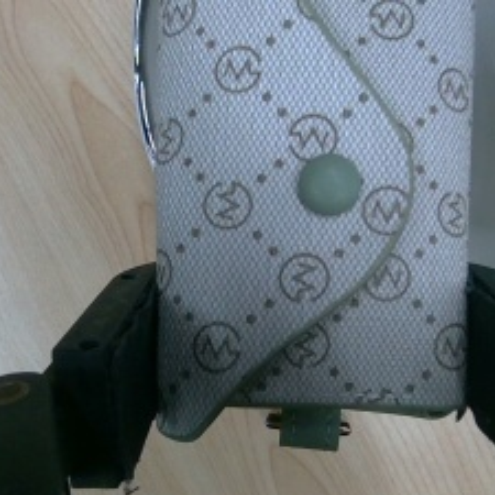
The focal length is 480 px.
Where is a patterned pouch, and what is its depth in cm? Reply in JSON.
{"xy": [311, 207], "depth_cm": 7.5}
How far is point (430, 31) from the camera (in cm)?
7.9
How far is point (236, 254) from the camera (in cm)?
7.5
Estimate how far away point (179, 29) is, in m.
0.077
